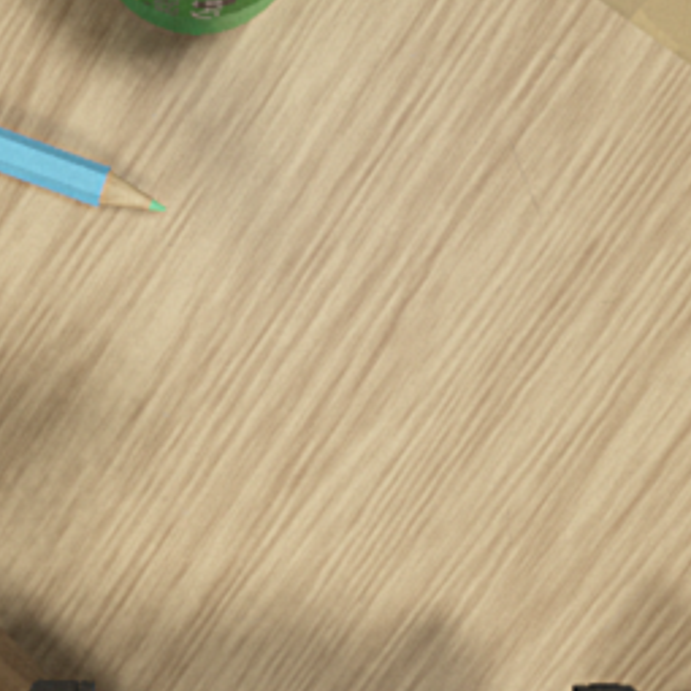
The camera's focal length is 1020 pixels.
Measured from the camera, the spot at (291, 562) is 23.9 cm away.
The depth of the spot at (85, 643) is 23.3 cm.
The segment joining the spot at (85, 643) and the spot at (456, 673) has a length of 8.9 cm.
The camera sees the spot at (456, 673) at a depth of 24.8 cm.
